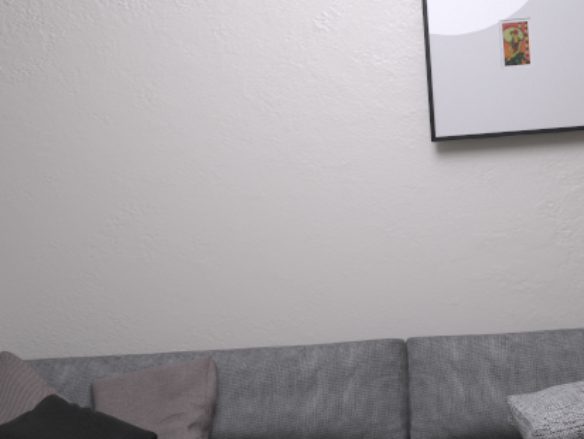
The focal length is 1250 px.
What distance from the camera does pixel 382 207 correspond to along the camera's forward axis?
4.05 metres

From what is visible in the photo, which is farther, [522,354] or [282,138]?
[282,138]

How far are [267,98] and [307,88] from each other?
14 centimetres

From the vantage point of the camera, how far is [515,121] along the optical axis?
389 cm

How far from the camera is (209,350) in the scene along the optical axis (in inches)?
153

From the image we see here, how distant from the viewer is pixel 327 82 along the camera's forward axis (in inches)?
161

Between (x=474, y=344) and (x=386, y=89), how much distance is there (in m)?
0.91

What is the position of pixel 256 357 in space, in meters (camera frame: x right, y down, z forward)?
(-0.10, 0.42, 3.80)

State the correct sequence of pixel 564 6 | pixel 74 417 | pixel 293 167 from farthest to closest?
1. pixel 293 167
2. pixel 564 6
3. pixel 74 417

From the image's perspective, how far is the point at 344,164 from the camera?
4083 millimetres

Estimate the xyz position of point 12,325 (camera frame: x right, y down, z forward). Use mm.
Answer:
(-928, 355, 4345)

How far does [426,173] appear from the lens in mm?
4017

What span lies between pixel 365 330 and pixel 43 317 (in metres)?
1.09

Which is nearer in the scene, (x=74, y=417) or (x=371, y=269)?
(x=74, y=417)

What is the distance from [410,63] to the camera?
4.04m

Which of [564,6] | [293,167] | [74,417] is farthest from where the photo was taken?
[293,167]

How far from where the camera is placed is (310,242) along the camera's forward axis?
4.10m

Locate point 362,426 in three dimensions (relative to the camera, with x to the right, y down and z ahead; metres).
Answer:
(0.21, 0.61, 3.65)

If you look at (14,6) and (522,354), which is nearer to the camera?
(522,354)

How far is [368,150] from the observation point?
4.06 metres

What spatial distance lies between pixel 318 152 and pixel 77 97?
84cm

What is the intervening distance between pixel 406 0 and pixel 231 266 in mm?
1036

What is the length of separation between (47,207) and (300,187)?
2.84 ft
